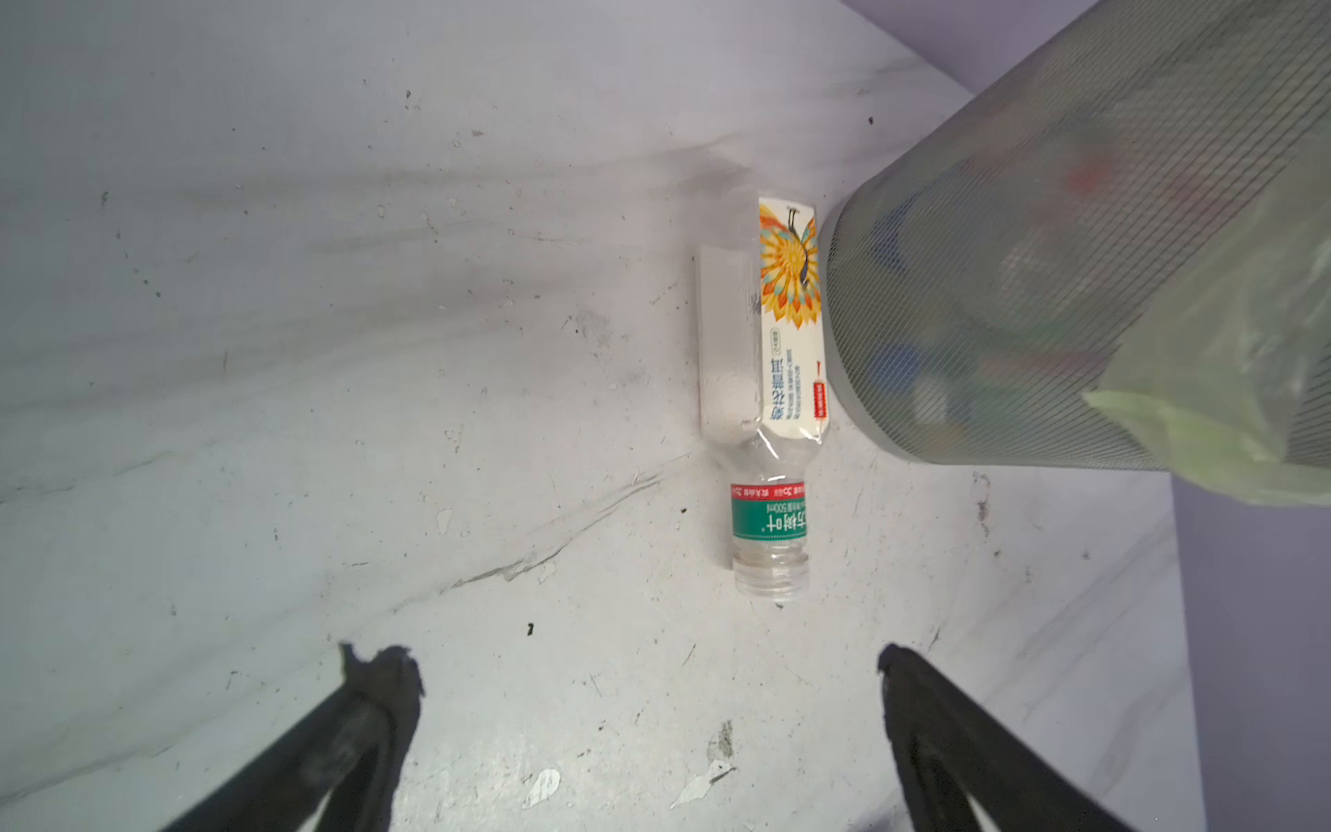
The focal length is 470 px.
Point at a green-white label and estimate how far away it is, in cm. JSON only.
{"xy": [764, 509], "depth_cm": 24.3}
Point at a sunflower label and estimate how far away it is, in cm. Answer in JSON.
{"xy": [787, 229], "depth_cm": 24.2}
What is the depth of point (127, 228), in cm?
18.7
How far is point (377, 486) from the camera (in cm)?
21.2
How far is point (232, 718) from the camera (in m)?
0.183
